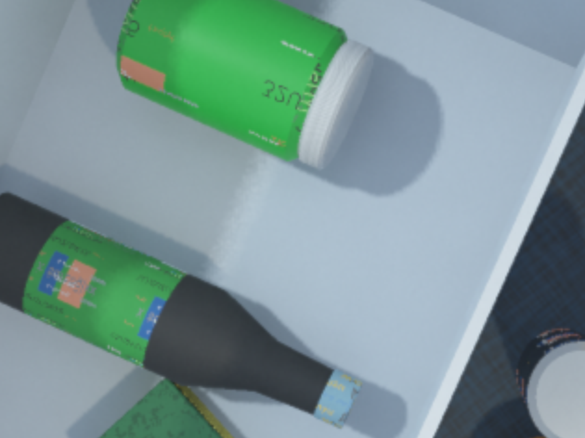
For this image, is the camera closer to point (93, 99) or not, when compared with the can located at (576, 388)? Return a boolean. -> false
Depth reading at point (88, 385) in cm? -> 75.3 centimeters
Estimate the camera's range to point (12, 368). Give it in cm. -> 76.0 centimeters
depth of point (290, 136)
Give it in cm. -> 67.4 centimeters
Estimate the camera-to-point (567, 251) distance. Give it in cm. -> 71.9 centimeters
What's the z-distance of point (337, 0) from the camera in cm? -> 74.1 centimeters
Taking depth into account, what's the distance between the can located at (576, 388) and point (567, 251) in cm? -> 15.0 centimeters
